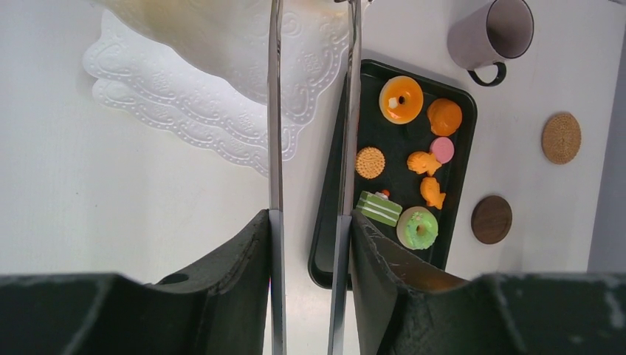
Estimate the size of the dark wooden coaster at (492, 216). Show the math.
Real size ≈ 8.9 cm
Edges: (487, 244), (496, 196)
Size in pixels = √((496 − 487)² + (244 − 196)²) = 49 px
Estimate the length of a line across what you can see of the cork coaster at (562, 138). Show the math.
Real size ≈ 9.7 cm
Edges: (561, 114), (561, 164)
Size in pixels = 164 − 114 = 50 px
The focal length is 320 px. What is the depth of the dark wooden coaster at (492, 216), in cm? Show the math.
Distance = focal length × real size ÷ size in pixels = 320 × 8.9 ÷ 49 = 58.1 cm
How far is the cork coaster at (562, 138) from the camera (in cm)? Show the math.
Distance = focal length × real size ÷ size in pixels = 320 × 9.7 ÷ 50 = 62.1 cm
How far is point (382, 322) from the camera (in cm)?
7.1
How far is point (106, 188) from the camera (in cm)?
39.9
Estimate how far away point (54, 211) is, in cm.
38.5
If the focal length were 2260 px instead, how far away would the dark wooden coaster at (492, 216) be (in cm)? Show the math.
Distance = focal length × real size ÷ size in pixels = 2260 × 8.9 ÷ 49 = 410.5 cm
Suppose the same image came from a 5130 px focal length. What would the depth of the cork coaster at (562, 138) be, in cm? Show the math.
Distance = focal length × real size ÷ size in pixels = 5130 × 9.7 ÷ 50 = 995.2 cm
